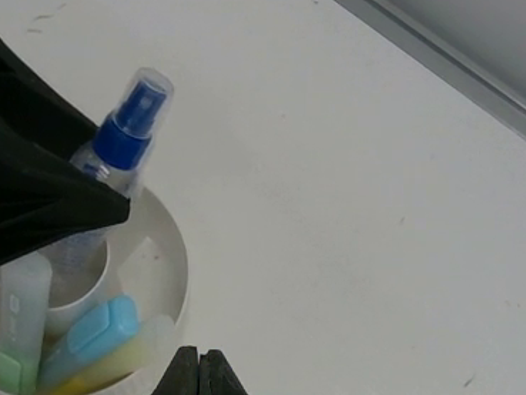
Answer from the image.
[INFO] L/R of the light blue marker @ <104, 328> w.r.t. gripper: left
[INFO] the light blue marker @ <104, 328> camera depth (centimetres): 27.3
